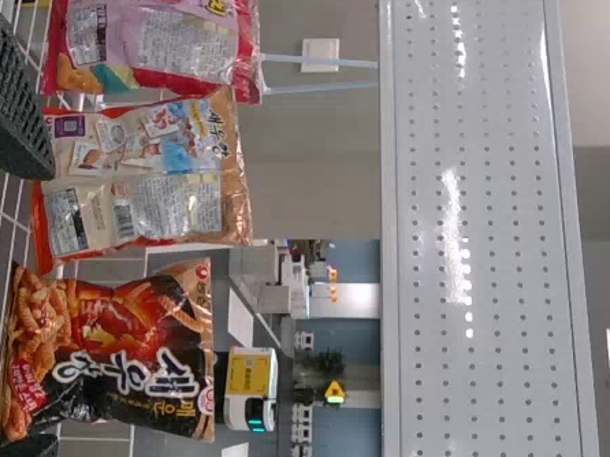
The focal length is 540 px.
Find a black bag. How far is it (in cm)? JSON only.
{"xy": [116, 350], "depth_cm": 47.1}
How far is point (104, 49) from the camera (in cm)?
54.7
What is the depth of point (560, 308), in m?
0.519
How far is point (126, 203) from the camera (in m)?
0.523
